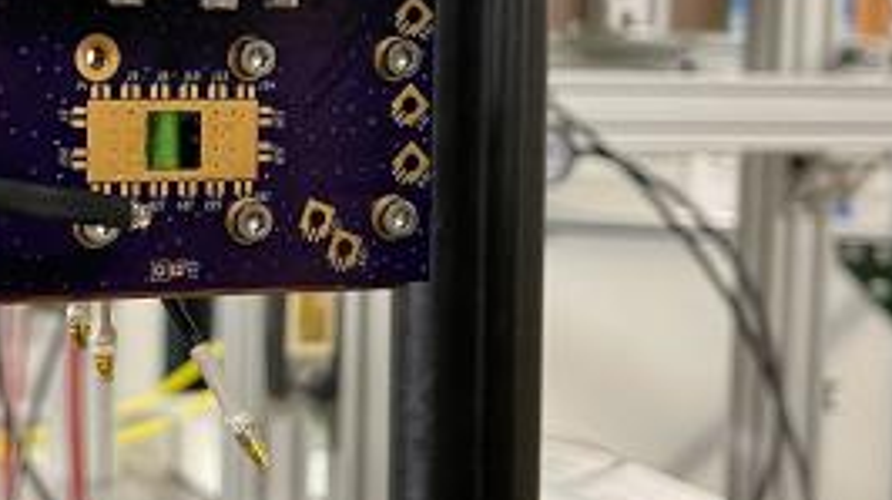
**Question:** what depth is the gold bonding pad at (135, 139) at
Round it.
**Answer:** Roughly 35 cm.

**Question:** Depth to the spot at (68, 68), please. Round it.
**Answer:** Looks like 35 cm.

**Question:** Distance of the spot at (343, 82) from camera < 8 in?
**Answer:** nope

